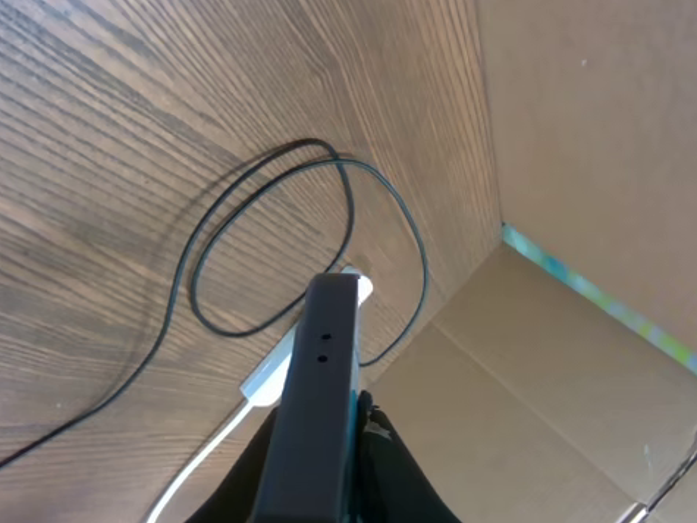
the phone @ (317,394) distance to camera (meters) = 0.078
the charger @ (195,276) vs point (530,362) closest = charger @ (195,276)
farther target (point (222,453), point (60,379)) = point (222,453)
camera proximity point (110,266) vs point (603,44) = point (110,266)
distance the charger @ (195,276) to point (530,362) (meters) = 0.663
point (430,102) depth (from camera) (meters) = 0.502
